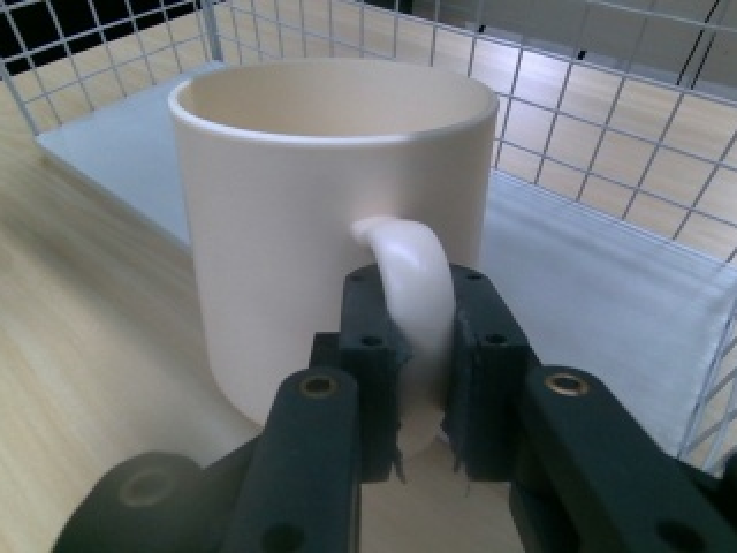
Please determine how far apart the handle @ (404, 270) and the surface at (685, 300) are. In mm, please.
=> 197 millimeters.
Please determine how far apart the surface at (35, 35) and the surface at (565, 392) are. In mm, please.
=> 969 millimeters.
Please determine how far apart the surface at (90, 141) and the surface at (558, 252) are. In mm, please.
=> 292 millimeters.
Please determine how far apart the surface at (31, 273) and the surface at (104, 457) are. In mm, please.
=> 125 millimeters.
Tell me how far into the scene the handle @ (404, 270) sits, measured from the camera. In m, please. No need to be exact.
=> 0.08 meters.
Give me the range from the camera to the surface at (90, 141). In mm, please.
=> 320 millimeters.
